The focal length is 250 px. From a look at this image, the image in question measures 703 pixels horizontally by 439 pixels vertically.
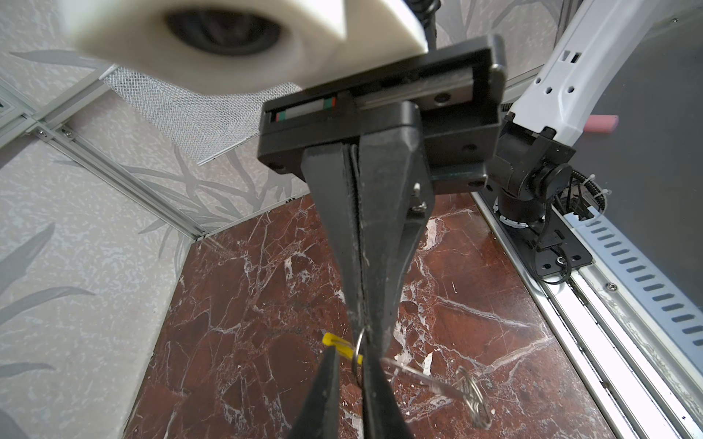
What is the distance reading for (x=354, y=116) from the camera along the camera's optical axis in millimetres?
91

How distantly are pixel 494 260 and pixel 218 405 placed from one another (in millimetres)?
485

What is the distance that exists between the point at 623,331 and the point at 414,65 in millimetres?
369

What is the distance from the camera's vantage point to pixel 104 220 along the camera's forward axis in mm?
559

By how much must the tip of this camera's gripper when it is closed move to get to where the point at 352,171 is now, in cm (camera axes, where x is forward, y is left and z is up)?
(0.0, -0.2, 6.8)

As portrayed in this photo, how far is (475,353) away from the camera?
308mm

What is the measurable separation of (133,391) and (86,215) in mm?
357

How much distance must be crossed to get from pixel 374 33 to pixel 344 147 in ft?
0.113

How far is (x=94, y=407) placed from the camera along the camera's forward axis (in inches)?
17.59

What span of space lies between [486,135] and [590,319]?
0.325 meters

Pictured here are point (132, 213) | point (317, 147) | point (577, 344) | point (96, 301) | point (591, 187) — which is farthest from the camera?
point (132, 213)

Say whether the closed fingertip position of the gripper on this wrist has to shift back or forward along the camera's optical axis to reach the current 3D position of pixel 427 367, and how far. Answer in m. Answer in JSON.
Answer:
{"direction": "forward", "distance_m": 0.225}

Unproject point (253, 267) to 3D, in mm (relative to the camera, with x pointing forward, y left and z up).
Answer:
(550, 217, -101)

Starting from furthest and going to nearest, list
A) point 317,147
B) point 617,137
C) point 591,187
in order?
point 617,137 → point 591,187 → point 317,147

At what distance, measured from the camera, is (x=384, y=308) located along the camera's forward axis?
92 millimetres

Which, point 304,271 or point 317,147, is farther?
point 304,271

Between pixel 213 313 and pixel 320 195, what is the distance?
54.2cm

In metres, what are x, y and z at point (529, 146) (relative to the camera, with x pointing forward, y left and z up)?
(0.268, -0.196, 0.074)

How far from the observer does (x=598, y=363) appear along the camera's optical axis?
0.860 ft

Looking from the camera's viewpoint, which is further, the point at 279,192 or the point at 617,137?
the point at 279,192

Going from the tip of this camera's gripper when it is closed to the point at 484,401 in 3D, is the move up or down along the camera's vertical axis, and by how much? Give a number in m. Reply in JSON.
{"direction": "down", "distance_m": 0.142}

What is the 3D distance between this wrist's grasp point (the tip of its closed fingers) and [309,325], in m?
0.350

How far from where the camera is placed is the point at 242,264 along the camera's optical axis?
0.569 metres

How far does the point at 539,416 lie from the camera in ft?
0.842

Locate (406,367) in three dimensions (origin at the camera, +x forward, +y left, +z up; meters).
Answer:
(0.323, -0.074, -0.182)

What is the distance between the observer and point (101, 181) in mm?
576

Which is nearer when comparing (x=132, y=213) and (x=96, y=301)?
(x=96, y=301)
